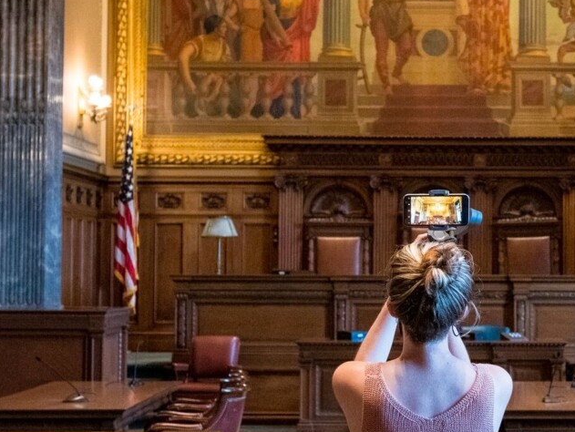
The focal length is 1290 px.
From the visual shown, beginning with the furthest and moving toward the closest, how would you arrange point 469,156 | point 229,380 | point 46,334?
point 469,156, point 46,334, point 229,380

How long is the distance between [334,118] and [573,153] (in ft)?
10.8

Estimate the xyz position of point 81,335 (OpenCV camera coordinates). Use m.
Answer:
(-1.77, 1.04, 11.43)

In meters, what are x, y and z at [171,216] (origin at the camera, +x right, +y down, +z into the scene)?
(-1.55, 0.00, 17.76)

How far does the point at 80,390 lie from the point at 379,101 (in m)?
9.23

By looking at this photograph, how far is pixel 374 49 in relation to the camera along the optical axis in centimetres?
1756

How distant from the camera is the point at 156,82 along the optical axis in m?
17.9

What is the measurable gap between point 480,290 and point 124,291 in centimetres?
420

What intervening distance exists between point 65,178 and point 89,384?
21.3ft

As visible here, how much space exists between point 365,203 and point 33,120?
496cm

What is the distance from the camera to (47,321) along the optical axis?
1150 cm

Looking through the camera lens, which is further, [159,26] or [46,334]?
[159,26]

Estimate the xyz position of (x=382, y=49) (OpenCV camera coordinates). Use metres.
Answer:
(1.30, -2.28, 17.55)

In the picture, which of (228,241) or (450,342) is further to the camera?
(228,241)

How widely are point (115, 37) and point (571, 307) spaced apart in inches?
301

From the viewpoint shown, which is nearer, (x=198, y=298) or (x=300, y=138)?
(x=198, y=298)

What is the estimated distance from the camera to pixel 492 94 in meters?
17.3

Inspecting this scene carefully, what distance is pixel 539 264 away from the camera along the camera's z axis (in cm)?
1641

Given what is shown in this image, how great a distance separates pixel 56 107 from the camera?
14506 millimetres

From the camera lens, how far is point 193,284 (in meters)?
13.6

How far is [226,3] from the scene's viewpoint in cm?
1780

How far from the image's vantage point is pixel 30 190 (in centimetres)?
1408

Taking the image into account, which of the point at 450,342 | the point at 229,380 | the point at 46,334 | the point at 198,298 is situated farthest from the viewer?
the point at 198,298
